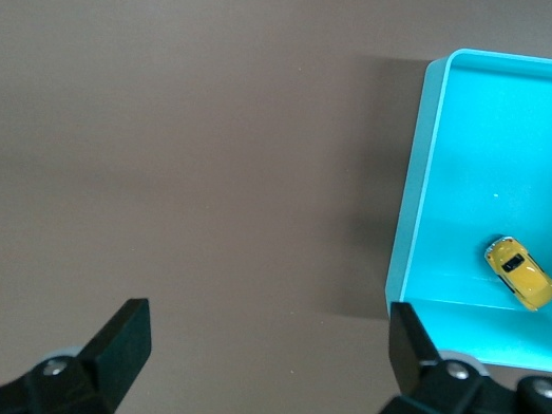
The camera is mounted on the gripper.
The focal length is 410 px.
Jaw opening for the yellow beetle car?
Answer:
About 4.3 cm, judging by the image.
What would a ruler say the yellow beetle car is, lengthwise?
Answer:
That's around 9.5 cm.
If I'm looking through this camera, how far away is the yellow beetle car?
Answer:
47.7 cm.
